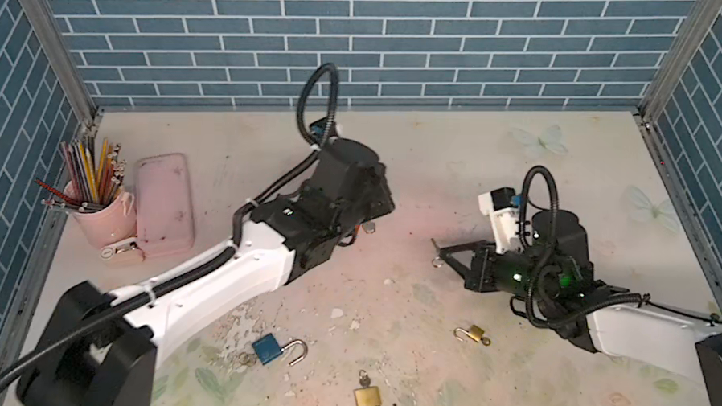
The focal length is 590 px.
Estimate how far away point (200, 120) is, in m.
1.23
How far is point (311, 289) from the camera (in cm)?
97.7
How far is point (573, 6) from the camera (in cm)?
108.7
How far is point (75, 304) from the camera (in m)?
0.46
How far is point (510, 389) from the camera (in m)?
0.88
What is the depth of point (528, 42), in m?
1.15
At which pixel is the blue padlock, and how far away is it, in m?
(267, 349), 0.894 m
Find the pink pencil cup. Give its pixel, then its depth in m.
(114, 223), 0.985 m
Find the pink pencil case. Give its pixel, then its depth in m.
(162, 180), 1.100 m
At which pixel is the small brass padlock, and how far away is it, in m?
(473, 332), 0.926 m
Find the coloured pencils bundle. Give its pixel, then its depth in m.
(93, 176), 0.971 m
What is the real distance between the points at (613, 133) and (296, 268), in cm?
86.5
